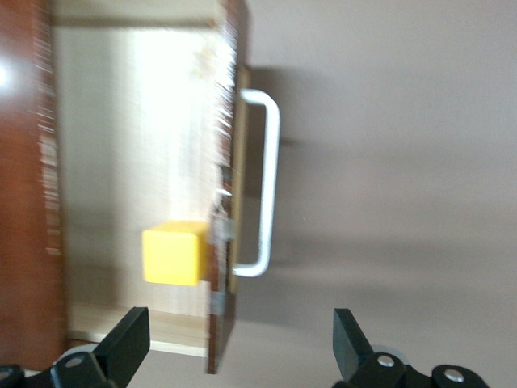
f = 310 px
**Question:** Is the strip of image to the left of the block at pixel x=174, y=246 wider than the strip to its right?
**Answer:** no

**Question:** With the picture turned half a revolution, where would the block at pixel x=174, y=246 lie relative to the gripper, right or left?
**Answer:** right

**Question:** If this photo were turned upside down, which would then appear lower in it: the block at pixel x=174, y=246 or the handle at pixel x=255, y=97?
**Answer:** the handle

